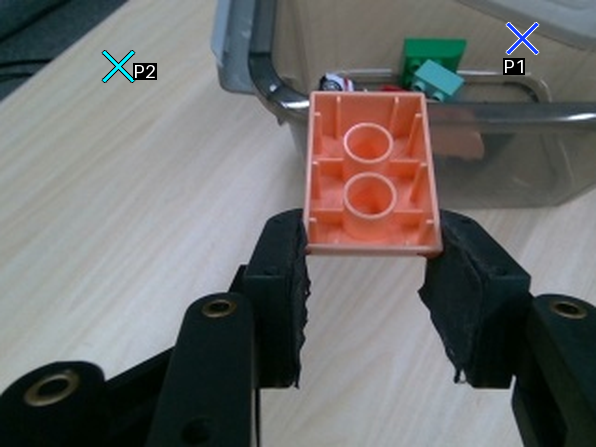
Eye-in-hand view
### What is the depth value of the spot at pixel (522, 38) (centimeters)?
About 34 cm.

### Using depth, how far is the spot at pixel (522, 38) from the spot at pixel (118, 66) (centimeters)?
About 35 cm.

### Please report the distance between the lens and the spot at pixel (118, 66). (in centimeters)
About 36 cm.

